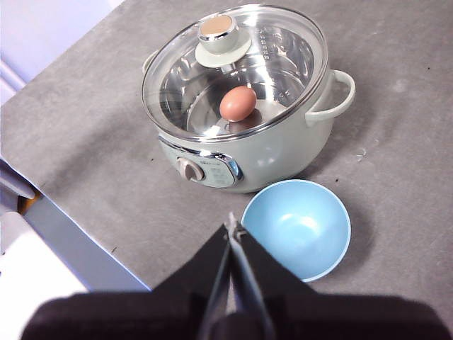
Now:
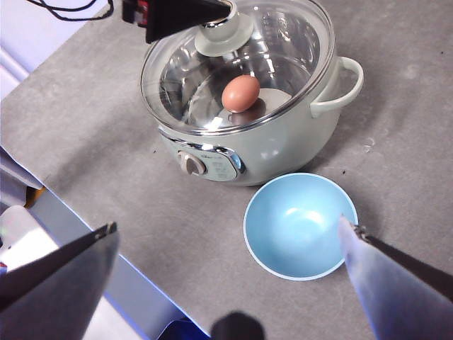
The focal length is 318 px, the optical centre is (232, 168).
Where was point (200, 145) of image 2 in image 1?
[199, 151]
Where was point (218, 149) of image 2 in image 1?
[216, 155]
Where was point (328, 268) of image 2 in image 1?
[321, 271]
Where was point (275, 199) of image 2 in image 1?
[271, 205]
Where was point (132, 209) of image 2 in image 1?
[129, 215]
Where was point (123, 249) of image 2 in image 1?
[120, 255]
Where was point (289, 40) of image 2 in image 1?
[284, 54]
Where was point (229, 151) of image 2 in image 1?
[227, 158]
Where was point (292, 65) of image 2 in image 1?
[287, 78]
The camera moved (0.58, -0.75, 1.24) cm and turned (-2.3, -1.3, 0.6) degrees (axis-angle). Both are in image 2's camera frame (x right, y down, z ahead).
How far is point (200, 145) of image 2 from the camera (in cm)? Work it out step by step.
Same point in image 1: (199, 151)
Lens distortion: small
Without the rotation = (199, 151) rotated by (2.3, 1.3, -0.6) degrees = (206, 139)
Parallax in x = 206 − 200 = 6 px, too small to triangulate
Estimated depth ≈ 35.2 cm
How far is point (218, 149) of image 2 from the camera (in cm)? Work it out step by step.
Same point in image 1: (216, 155)
Lens distortion: small
Without the rotation = (216, 155) rotated by (2.3, 1.3, -0.6) degrees = (223, 142)
Parallax in y = 142 − 149 = -7 px, too small to triangulate
Estimated depth ≈ 34.6 cm
